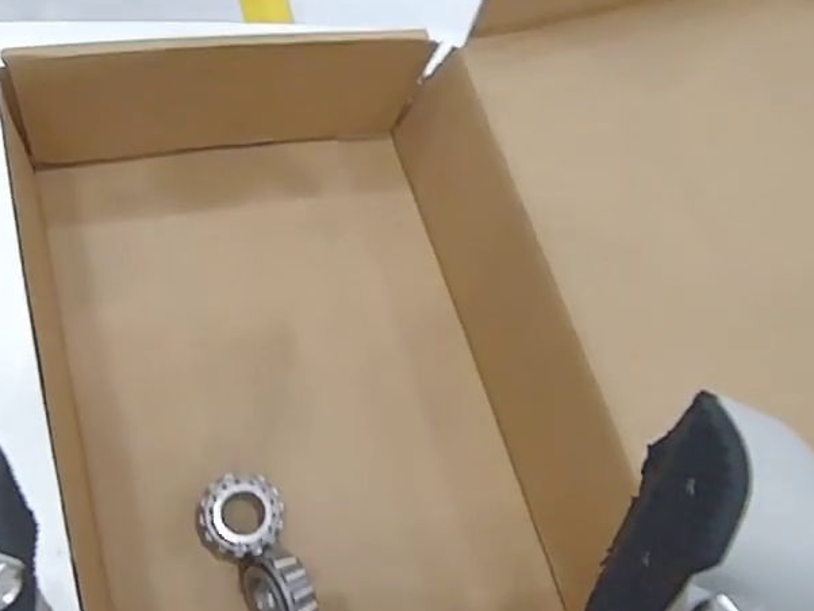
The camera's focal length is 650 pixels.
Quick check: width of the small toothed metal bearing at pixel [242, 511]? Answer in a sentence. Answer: A grasp on the small toothed metal bearing at pixel [242, 511] requires a jaw opening of about 35mm.
